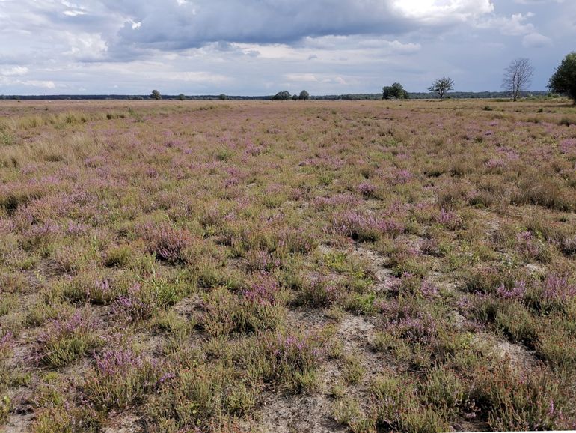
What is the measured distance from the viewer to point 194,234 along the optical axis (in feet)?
23.0

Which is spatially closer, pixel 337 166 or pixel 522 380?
pixel 522 380

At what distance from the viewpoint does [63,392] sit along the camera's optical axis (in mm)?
3260

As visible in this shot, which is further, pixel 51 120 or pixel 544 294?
pixel 51 120

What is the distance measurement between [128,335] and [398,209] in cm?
691

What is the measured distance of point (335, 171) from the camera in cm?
1334

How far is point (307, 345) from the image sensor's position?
3732 millimetres

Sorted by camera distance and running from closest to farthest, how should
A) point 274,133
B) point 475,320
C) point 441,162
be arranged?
point 475,320
point 441,162
point 274,133

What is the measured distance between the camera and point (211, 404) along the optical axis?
3086 mm

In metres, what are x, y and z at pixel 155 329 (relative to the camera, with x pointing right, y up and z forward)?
(-1.74, -1.49, 4.31)

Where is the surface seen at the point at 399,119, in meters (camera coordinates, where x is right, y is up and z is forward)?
(11.06, 9.65, 32.72)

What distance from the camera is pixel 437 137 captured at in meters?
19.3

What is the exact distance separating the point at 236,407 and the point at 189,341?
1227 mm

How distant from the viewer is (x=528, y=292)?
4.62 metres

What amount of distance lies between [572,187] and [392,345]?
9.49 m

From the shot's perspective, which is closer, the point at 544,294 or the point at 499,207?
the point at 544,294

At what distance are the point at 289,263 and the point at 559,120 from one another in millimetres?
30264

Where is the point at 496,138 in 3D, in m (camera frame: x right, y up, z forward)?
(11.74, 4.36, 18.52)

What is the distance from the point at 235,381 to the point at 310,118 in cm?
3534

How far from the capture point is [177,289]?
5.03m

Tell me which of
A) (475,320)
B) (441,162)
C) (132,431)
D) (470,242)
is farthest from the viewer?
(441,162)

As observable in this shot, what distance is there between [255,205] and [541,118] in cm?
2972

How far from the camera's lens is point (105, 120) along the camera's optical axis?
3200 centimetres
